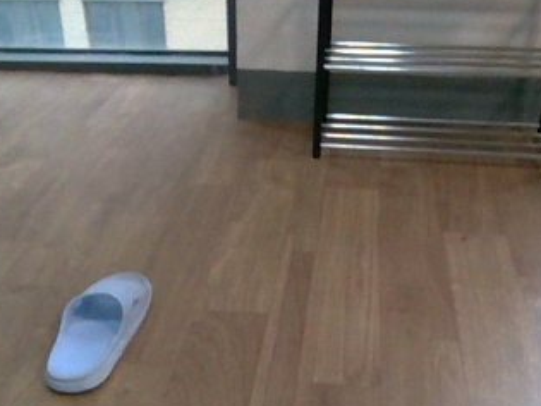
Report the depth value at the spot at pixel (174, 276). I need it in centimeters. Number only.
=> 108.2
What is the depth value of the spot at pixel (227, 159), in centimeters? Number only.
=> 151.3
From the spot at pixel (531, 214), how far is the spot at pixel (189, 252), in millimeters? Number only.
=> 648
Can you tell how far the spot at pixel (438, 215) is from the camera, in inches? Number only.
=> 50.8
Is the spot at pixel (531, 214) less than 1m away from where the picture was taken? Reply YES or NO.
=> NO
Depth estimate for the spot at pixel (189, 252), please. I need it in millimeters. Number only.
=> 1151
